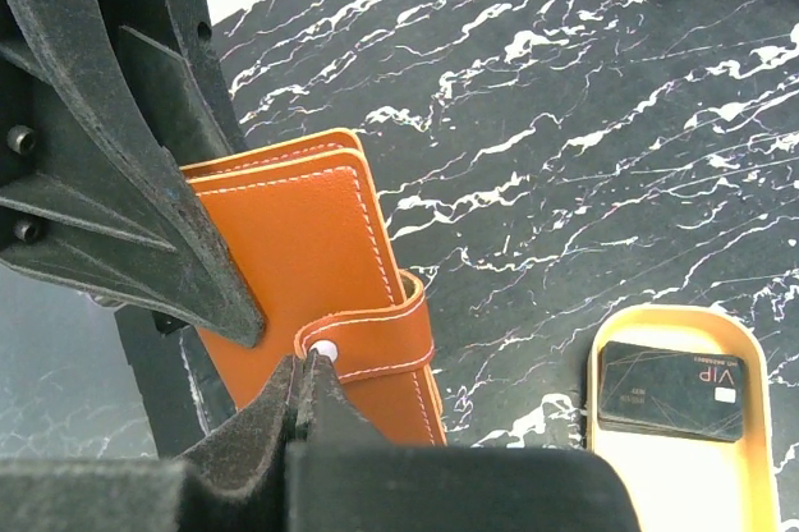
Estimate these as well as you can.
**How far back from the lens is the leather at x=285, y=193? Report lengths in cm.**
13.5 cm

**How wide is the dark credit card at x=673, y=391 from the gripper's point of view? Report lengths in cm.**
5.7 cm

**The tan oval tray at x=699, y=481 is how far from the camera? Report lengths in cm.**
37.0 cm

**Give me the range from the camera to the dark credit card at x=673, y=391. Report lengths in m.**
0.375 m

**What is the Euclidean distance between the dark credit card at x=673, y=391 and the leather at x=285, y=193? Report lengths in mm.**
352 mm

